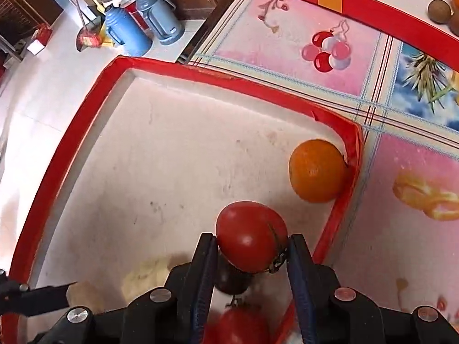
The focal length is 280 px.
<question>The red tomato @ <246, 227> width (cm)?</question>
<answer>Approximately 3.0 cm</answer>
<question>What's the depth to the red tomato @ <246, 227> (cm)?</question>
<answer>Approximately 11.2 cm</answer>
